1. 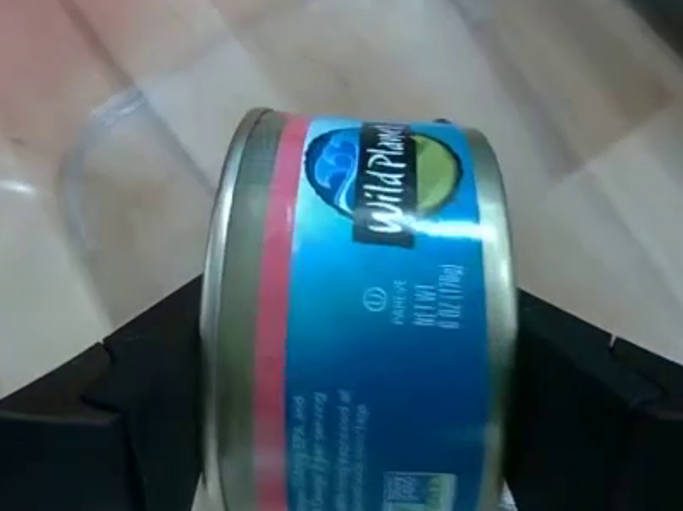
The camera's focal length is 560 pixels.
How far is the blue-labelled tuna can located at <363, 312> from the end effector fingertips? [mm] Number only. 32
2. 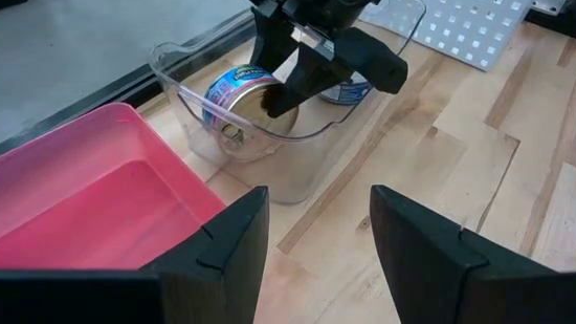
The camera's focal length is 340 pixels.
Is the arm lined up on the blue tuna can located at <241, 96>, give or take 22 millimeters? no
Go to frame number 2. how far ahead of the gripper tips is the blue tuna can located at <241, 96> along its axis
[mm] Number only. 180
